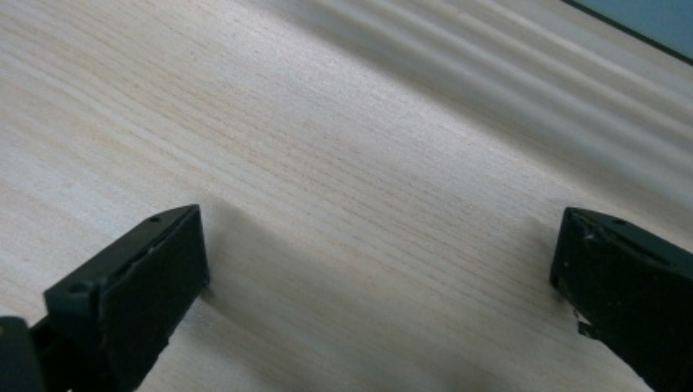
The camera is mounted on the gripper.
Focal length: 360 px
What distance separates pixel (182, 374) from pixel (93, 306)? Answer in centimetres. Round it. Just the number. 5
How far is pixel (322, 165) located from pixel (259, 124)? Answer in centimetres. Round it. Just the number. 2
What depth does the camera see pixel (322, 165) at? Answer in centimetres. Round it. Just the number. 10
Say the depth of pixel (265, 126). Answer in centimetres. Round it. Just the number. 10
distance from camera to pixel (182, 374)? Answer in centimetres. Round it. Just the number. 9
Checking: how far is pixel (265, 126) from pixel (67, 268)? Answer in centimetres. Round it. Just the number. 7
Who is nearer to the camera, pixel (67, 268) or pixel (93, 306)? pixel (93, 306)
